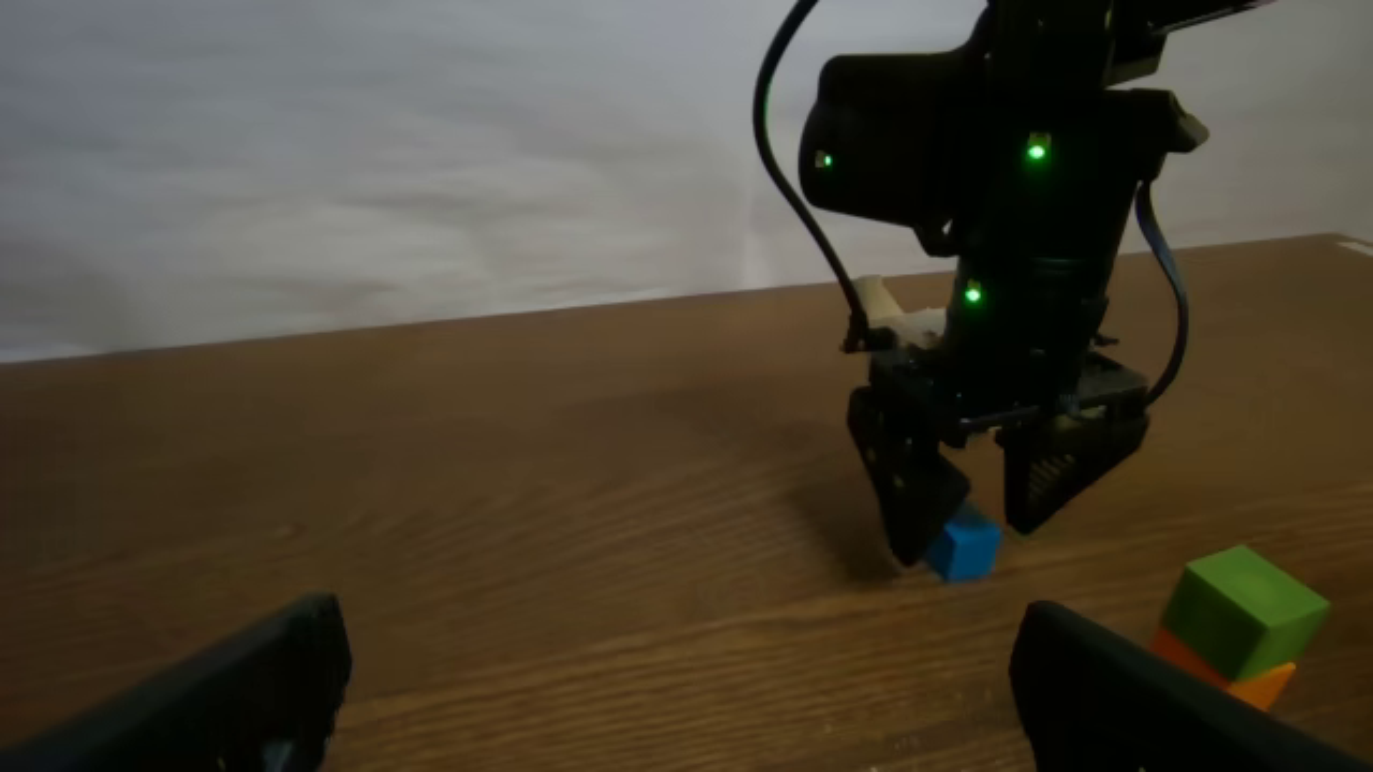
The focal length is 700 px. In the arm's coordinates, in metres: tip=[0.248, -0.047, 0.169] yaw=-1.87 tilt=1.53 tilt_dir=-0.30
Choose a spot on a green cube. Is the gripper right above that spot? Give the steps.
Green cube: at (1245, 607)
Where the gripper would land: below the image
Offset right in the image ~ 0.179 m
Offset up in the image ~ 0.095 m
Image right, in the arm's axes = (cos(yaw), sin(yaw)) = (cos(-1.87), sin(-1.87)) = (-0.295, -0.956)
Image up, in the arm's axes = (-sin(yaw), cos(yaw)) = (0.956, -0.295)
Move = offset right * image right + offset up * image up = 0.179 * (-0.295, -0.956) + 0.095 * (0.956, -0.295) = (0.038, -0.199) m
Target = tip + move = (0.248, -0.047) + (0.038, -0.199) = (0.286, -0.246) m
Length of the move = sqrt(0.038**2 + (-0.199)**2) = 0.203 m
Lined up (within 0.02 m)? 0.203 >= 0.02, so no
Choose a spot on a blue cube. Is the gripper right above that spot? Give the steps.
Blue cube: at (966, 545)
Where the gripper would land: below the image
Offset right in the image ~ 0.140 m
Offset up in the image ~ 0.199 m
Image right, in the arm's axes = (cos(yaw), sin(yaw)) = (cos(-1.87), sin(-1.87)) = (-0.295, -0.956)
Image up, in the arm's axes = (-sin(yaw), cos(yaw)) = (0.956, -0.295)
Move = offset right * image right + offset up * image up = 0.140 * (-0.295, -0.956) + 0.199 * (0.956, -0.295) = (0.149, -0.193) m
Target = tip + move = (0.248, -0.047) + (0.149, -0.193) = (0.397, -0.240) m
Length of the move = sqrt(0.149**2 + (-0.193)**2) = 0.244 m
Lined up (within 0.02 m)? 0.244 >= 0.02, so no
